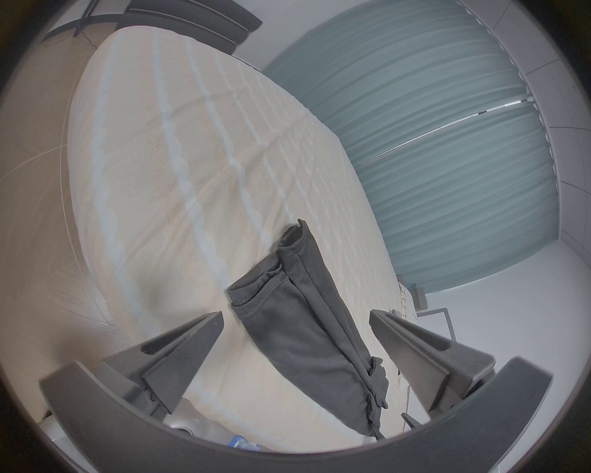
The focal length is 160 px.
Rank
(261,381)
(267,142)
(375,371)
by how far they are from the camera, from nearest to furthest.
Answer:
(261,381), (267,142), (375,371)

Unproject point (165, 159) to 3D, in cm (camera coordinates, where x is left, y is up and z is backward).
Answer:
(12.4, 7.4, -11.9)

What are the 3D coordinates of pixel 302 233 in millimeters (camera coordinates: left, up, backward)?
(-10, 4, -204)

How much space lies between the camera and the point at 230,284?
0.463 ft

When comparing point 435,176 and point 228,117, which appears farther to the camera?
point 435,176

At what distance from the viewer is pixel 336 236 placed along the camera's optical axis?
389mm

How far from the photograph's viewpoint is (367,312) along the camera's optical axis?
1.355 ft

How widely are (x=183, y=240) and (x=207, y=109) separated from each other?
195mm

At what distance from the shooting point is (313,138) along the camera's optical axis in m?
0.538

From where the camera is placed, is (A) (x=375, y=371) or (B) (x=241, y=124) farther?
(A) (x=375, y=371)

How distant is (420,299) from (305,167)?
2.010 m

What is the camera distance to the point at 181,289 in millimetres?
107

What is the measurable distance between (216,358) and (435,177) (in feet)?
5.942

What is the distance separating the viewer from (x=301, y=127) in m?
0.467

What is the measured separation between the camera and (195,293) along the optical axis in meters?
0.114

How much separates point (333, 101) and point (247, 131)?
5.251 ft

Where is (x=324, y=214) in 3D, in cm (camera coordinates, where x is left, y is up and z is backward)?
(-7.1, 5.2, -36.8)

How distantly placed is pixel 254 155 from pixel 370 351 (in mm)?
547

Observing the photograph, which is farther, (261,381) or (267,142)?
(267,142)

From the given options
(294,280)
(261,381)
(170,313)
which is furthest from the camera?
(294,280)

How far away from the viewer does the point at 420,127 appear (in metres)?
1.009

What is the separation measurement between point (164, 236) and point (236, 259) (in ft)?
0.231

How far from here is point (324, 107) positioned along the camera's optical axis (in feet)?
4.301
